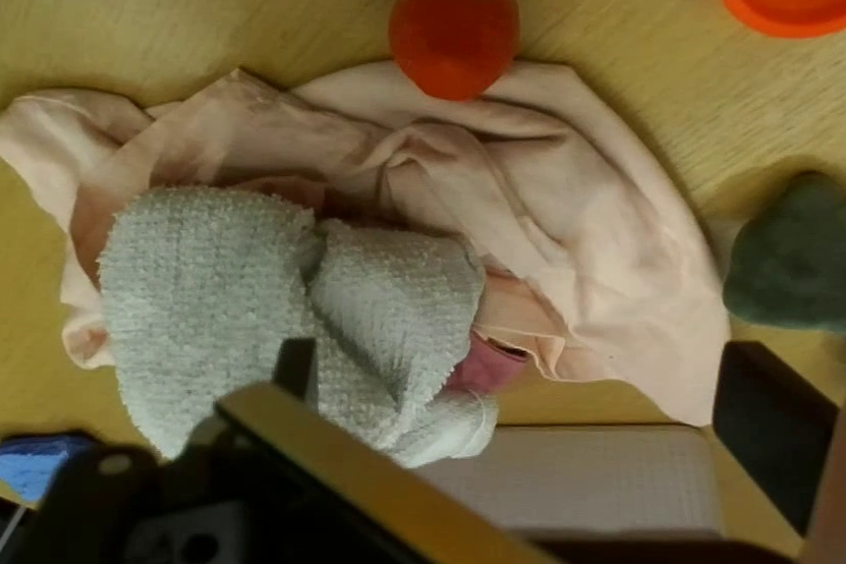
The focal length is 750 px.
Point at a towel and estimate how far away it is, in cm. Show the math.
Location: (233, 275)
Endpoints: (105, 319), (469, 332)
Span in pixels = sqrt((469 - 105)^2 + (332 - 319)^2) = 364 px
Physical span ≈ 14.2 cm
Distance = focal length * physical span / span in pixels = 750 * 14.2 / 364 = 29.3 cm
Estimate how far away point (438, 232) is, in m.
0.309
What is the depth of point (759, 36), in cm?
26.9
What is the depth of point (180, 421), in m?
0.277
